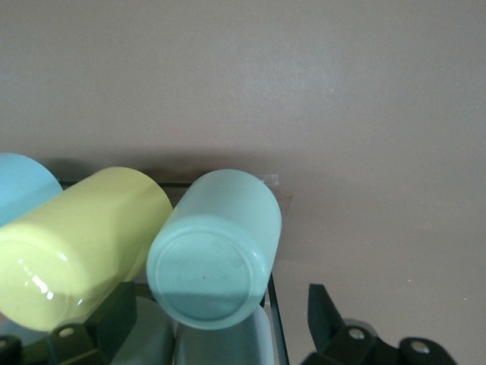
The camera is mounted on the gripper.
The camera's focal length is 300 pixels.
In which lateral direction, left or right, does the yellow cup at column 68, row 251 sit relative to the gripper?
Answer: Left, I think.
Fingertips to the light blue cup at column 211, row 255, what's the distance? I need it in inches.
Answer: I'd put it at 1.5 inches.
